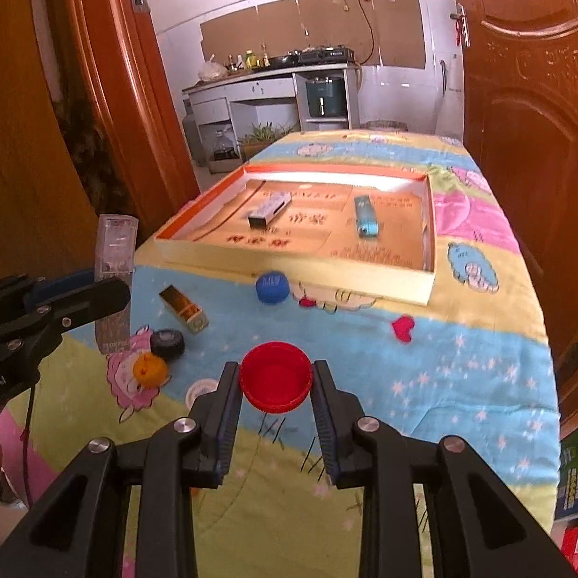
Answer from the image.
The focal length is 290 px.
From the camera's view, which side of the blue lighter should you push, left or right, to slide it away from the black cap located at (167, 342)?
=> Left.
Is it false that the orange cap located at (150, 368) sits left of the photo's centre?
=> No.
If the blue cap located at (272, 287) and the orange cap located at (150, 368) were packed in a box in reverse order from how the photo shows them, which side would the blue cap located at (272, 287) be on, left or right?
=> Left.
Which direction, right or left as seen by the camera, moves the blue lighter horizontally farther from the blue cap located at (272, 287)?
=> Right.
